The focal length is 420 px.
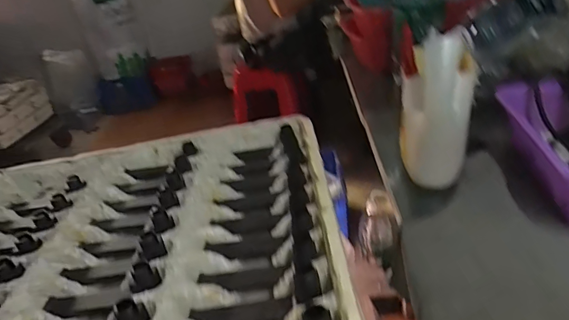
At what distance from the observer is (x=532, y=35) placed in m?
0.733

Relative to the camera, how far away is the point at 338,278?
0.366 metres

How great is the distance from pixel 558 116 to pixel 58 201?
70.7 cm

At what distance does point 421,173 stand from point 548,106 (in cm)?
20.7

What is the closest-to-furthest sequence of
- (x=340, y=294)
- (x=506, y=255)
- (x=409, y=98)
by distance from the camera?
(x=340, y=294), (x=506, y=255), (x=409, y=98)

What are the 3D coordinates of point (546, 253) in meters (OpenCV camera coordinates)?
(0.276, 0.098, 0.448)

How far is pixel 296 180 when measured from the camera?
21.40 inches

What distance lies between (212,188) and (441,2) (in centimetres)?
55.4

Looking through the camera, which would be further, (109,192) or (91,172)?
(91,172)

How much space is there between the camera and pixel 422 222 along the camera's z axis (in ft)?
1.774

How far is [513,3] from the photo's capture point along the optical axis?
2.644 feet

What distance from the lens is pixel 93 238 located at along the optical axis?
538mm

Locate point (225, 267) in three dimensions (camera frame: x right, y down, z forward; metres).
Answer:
(-0.065, 0.117, 0.456)

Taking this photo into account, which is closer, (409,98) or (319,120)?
(409,98)

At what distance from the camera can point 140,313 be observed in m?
0.387

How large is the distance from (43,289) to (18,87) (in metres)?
2.332

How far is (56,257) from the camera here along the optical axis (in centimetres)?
49.5

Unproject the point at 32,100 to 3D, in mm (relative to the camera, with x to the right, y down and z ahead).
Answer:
(-1395, -330, 2297)

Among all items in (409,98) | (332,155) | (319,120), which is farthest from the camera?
(319,120)

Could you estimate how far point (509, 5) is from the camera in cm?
80.9

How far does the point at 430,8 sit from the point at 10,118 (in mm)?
2156

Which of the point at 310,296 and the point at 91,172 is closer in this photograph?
the point at 310,296

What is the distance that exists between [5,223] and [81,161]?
0.144m
